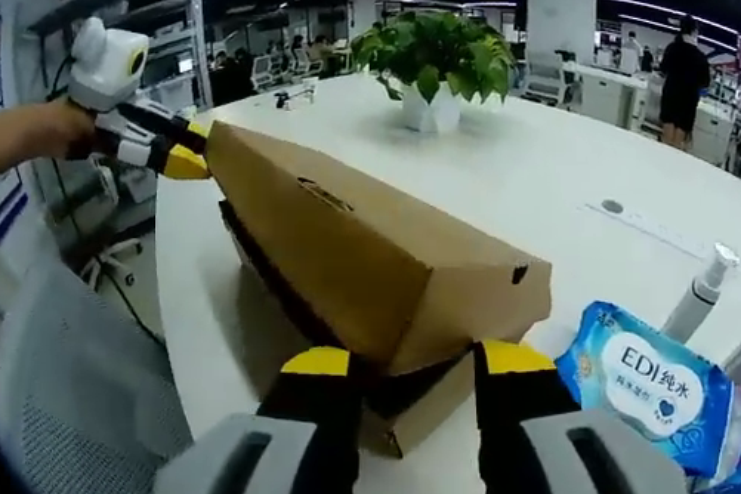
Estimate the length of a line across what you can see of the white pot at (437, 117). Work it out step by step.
Physical size: about 13.5 cm
Edges: (403, 111), (459, 106)
Apparent size = sqrt((459 - 403)^2 + (111 - 106)^2) = 56 px
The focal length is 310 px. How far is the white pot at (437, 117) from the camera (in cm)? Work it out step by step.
Depth = focal length * physical size / apparent size = 310 * 13.5 / 56 = 74.7 cm
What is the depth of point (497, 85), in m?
0.625
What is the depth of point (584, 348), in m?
0.189
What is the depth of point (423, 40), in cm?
56.9
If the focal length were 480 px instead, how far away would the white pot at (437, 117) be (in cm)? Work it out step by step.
Depth = focal length * physical size / apparent size = 480 * 13.5 / 56 = 115.7 cm
